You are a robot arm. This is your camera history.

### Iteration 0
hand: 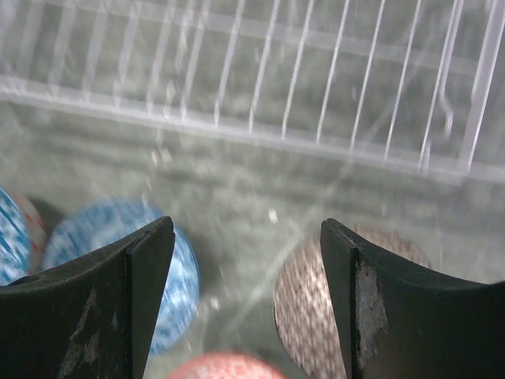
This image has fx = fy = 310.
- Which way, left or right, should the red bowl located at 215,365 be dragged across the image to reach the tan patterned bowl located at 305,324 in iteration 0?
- right

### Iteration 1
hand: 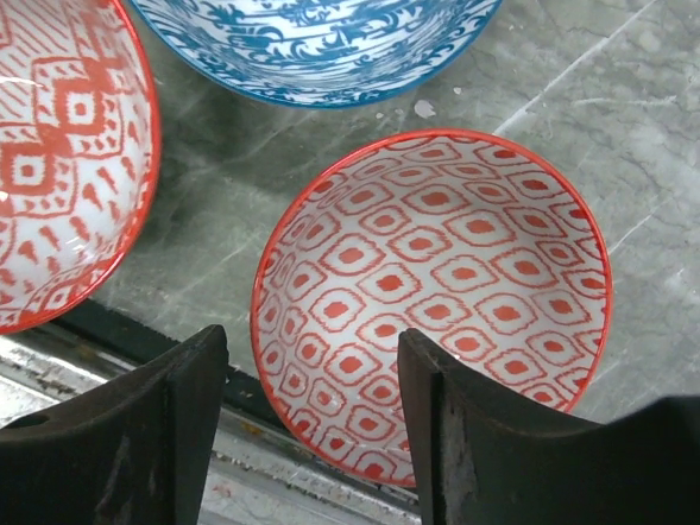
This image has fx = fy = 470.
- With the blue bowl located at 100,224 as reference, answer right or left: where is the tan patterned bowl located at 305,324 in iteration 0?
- right
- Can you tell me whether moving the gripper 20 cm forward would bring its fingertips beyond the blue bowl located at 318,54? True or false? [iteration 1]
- true
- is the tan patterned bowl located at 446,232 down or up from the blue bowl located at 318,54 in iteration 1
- down
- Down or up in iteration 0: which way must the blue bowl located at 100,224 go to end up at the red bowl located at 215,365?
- down
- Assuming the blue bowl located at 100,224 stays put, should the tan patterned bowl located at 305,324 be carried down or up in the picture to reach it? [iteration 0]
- up
